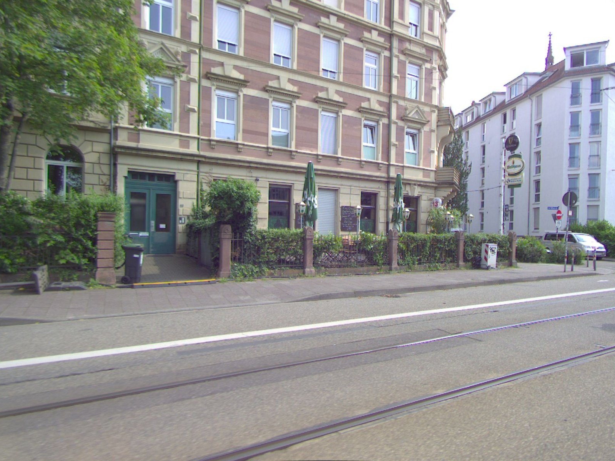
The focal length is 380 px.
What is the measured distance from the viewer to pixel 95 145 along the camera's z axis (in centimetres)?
1442

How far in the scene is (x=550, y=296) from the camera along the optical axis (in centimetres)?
883

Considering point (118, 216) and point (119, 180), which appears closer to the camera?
point (118, 216)

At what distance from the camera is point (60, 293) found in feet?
26.4

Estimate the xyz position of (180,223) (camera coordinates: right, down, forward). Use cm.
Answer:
(-519, -29, 1576)

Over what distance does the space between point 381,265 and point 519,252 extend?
12.0 meters

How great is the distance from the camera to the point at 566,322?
6.25 metres

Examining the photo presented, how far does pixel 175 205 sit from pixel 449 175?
15314 mm

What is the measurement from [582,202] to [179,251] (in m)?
34.3

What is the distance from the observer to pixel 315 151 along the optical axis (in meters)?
18.6

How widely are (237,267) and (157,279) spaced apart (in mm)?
2197

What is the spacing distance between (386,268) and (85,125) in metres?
12.0

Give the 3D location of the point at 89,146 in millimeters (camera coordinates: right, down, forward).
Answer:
(-7994, -2979, 14334)

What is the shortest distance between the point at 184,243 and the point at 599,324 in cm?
1352

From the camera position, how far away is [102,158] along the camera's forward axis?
1449 cm

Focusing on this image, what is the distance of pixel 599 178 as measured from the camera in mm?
31611

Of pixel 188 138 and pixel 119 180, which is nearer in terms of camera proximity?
pixel 119 180

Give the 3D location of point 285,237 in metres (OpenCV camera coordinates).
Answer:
(-0.66, 0.19, 11.60)

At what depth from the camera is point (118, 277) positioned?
9.55 metres

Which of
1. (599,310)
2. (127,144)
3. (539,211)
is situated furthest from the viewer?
(539,211)

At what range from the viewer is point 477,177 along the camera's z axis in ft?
154

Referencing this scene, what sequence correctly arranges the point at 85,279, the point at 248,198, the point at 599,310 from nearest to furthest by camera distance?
the point at 599,310 → the point at 85,279 → the point at 248,198

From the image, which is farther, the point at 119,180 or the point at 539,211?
the point at 539,211
